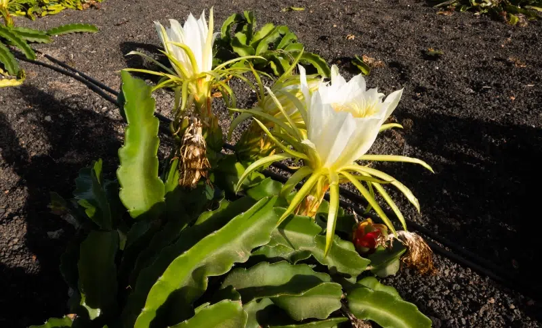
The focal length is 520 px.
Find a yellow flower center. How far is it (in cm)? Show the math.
Location: (358, 108)
Edge pixels: (331, 105), (377, 108)
Size in pixels = √((377 - 331)² + (108 - 105)²) = 46 px
Physical size ≈ 6.3 cm
Distance = focal length × physical size / size in pixels = 520 × 6.3 / 46 = 71.2 cm
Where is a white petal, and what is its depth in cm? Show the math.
Location: (337, 138)
Edge pixels: (324, 166), (348, 113)
Size in pixels = √((348 - 324)² + (166 - 113)²) = 58 px
Physical size ≈ 7.5 cm
Distance = focal length × physical size / size in pixels = 520 × 7.5 / 58 = 67.2 cm
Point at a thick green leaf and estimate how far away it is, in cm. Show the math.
Location: (139, 151)
Edge pixels: (137, 79), (142, 213)
Size in pixels = √((142 - 137)² + (213 - 79)²) = 134 px
Physical size ≈ 22.2 cm
Distance = focal length × physical size / size in pixels = 520 × 22.2 / 134 = 86.1 cm
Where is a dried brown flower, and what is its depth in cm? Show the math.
Location: (193, 155)
Edge pixels: (191, 187), (195, 117)
Size in pixels = √((195 - 191)² + (187 - 117)²) = 70 px
Physical size ≈ 11.1 cm
Distance = focal length × physical size / size in pixels = 520 × 11.1 / 70 = 82.5 cm
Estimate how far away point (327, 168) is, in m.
0.71
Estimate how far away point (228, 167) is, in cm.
90.3
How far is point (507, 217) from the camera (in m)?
1.16
